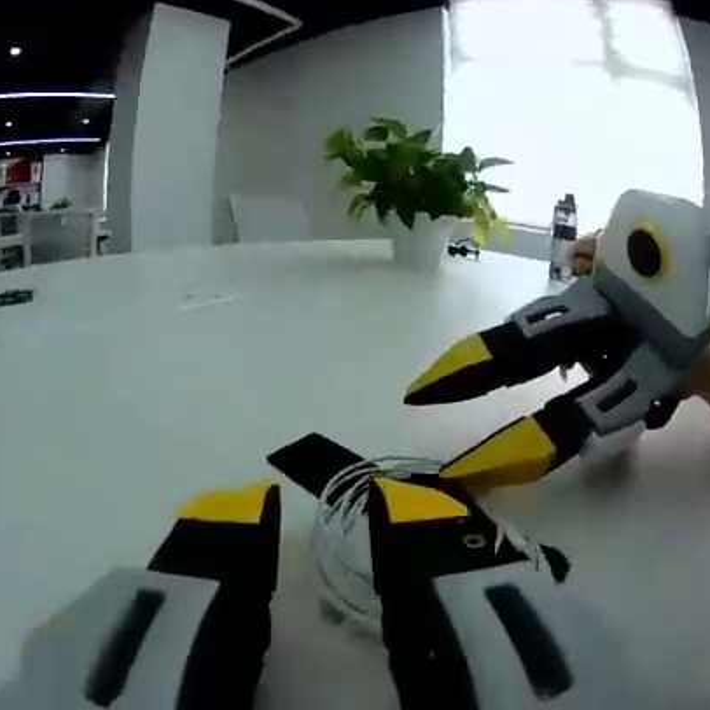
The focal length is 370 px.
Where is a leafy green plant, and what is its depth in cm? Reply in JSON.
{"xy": [429, 182], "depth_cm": 71.8}
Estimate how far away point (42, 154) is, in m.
4.528
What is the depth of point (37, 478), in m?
0.125
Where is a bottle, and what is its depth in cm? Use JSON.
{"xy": [565, 221], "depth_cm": 81.6}
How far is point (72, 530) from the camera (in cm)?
10.4
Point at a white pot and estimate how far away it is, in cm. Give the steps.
Location: (422, 243)
Opposite edges: (392, 239), (446, 245)
Span in the image = √((446 − 392)² + (245 − 239)²) = 54 px
Actual span ≈ 12.4 cm
Distance from the camera = focal length × actual span ÷ span in the image = 370 × 12.4 ÷ 54 = 85.0 cm
